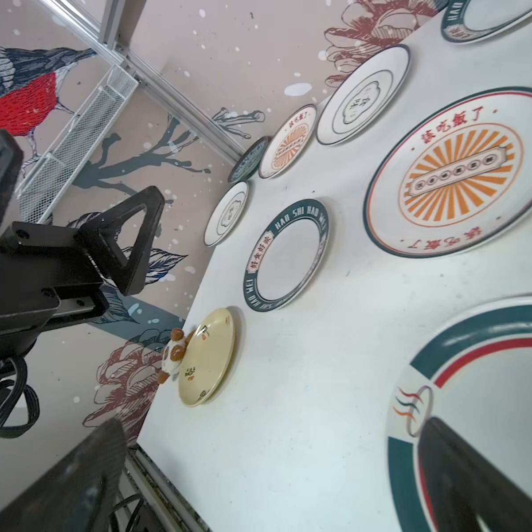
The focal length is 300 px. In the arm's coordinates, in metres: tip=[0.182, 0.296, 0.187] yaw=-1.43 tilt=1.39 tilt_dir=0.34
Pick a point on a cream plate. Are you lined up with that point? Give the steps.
Cream plate: at (208, 357)
Spot straight below the gripper: (492, 510)
Offset right in the image ≈ -0.332 m
Offset up in the image ≈ 0.239 m
Image right, in the arm's axes = (cos(yaw), sin(yaw)) = (cos(-1.43), sin(-1.43)) = (0.140, -0.990)
Image up, in the arm's axes = (-sin(yaw), cos(yaw)) = (0.990, 0.140)
Move = offset right × image right + offset up × image up = -0.332 × (0.140, -0.990) + 0.239 × (0.990, 0.140) = (0.190, 0.362) m
New position = tip + move = (0.182, 0.296) + (0.190, 0.362) = (0.372, 0.658) m
Length of the move = √(0.190² + 0.362²) = 0.409 m
Lined up (within 0.02 m)? 0.409 ≥ 0.02, so no
